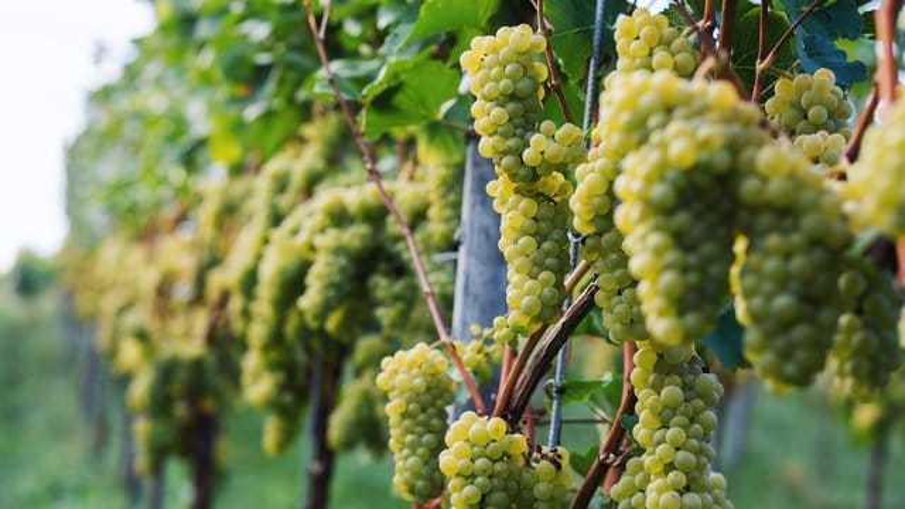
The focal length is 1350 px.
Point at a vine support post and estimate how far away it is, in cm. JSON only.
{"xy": [477, 252], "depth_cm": 108.9}
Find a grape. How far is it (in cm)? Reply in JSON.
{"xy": [525, 171], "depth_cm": 77.7}
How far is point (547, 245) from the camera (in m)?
0.780
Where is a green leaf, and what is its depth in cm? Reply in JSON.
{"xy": [409, 98], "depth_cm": 113.5}
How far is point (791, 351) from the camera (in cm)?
61.1
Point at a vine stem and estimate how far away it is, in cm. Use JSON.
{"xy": [530, 347], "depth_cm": 86.8}
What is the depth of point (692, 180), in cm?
62.3
